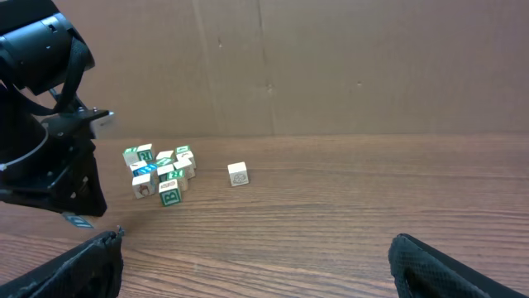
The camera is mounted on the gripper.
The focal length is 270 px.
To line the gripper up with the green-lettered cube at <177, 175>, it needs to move 6.0 inches left.
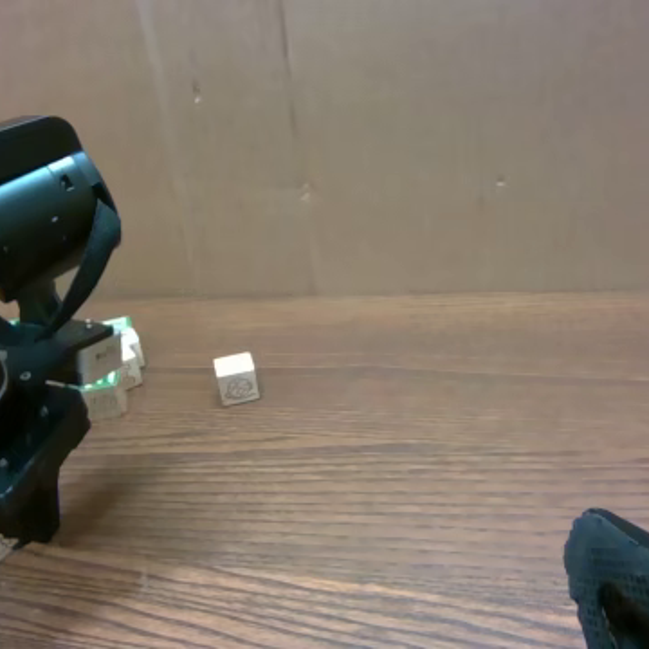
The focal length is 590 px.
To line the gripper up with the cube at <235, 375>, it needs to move 1.7 inches left.
